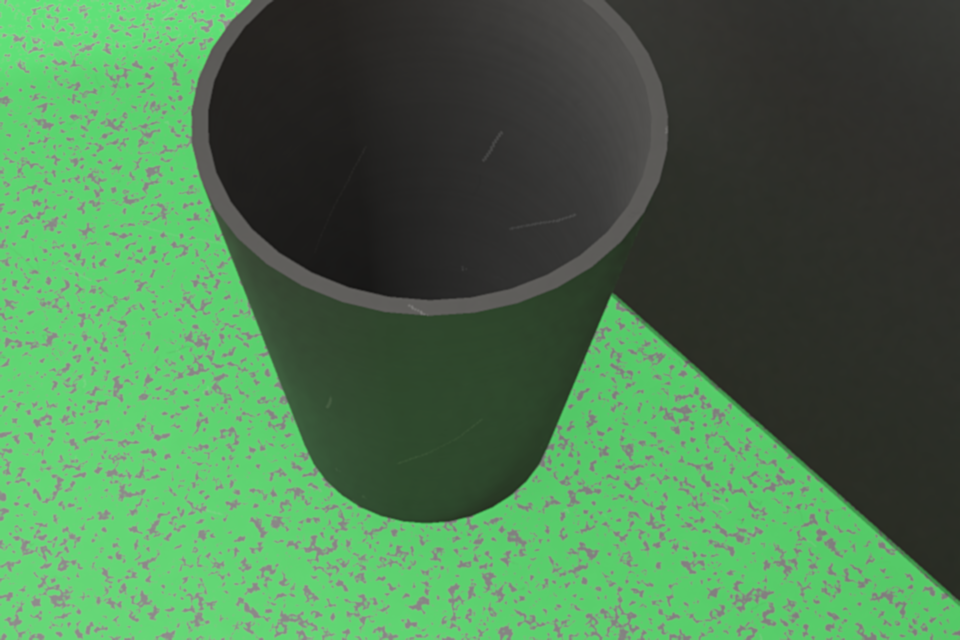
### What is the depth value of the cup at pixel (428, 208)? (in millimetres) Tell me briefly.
Somewhere near 388 mm.

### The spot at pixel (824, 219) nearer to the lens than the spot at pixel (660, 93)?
No.

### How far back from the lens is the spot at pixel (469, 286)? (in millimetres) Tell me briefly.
Roughly 407 mm from the viewpoint.

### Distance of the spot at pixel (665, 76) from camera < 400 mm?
No.

